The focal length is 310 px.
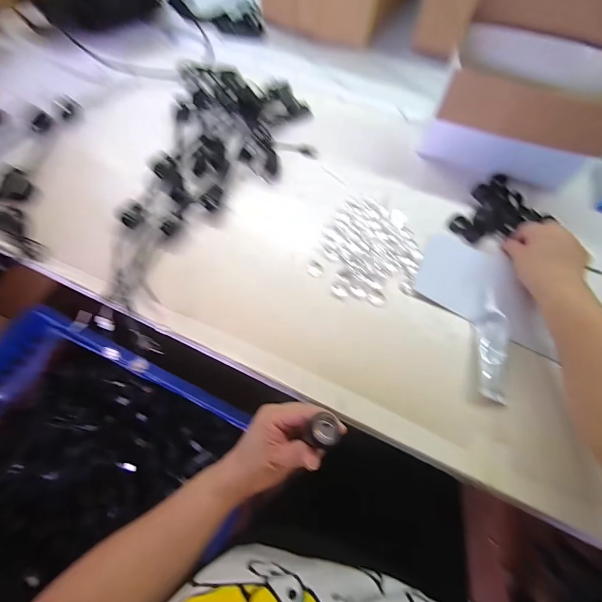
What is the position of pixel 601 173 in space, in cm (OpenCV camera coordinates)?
(49.6, -21.0, 51.5)

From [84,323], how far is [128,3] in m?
0.70

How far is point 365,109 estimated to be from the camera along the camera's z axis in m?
0.61

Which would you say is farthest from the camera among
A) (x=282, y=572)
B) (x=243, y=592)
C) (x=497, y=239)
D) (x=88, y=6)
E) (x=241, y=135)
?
(x=88, y=6)

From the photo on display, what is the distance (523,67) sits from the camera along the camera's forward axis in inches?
16.61

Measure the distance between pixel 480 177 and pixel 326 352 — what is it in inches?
15.59

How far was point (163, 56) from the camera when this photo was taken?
65.8 centimetres

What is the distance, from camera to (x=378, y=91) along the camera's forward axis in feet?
2.10

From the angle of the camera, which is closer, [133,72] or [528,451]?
[528,451]

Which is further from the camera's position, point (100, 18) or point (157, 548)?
point (100, 18)

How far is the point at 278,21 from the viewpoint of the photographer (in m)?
0.72

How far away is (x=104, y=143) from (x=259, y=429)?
57.5 centimetres

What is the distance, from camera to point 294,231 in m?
0.46

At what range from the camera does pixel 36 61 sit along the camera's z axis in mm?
564

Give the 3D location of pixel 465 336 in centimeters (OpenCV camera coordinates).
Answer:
(20.1, 4.4, 38.3)

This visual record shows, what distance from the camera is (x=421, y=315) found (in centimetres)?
40.1

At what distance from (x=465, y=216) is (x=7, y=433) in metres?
1.03

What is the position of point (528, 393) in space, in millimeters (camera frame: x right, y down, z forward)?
(267, 108, 365)

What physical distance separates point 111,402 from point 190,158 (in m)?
0.59

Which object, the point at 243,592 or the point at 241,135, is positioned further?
the point at 241,135

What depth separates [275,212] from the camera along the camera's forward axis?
1.550 feet

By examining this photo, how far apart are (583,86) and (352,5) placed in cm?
49.3

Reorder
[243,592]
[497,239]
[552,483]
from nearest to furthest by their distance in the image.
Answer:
[243,592] < [552,483] < [497,239]
